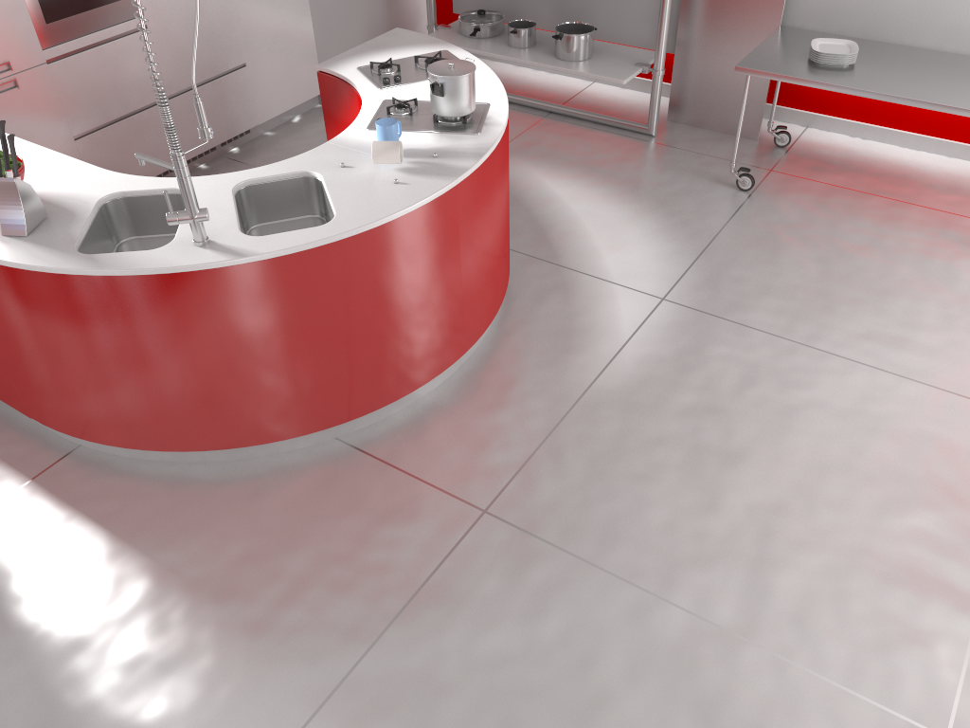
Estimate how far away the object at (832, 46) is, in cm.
425.0
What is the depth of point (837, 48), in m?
4.247
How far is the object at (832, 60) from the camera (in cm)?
428.3
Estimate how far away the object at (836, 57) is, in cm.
427.0
